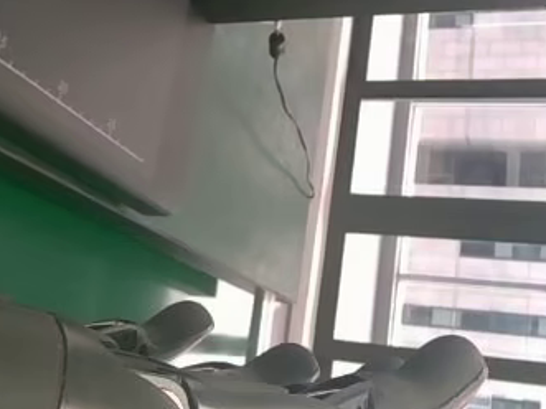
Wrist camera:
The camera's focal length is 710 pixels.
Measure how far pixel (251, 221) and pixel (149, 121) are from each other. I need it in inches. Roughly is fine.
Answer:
Straight line: 10 in.
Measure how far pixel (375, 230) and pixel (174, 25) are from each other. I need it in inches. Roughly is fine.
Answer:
Straight line: 124 in.
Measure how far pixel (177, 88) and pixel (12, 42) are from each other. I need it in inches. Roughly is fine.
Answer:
Straight line: 6 in.
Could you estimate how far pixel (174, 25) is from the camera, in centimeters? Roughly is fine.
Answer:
Looks like 48 cm.
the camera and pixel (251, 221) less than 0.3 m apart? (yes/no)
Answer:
no
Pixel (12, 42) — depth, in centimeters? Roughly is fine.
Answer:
34 cm, roughly.
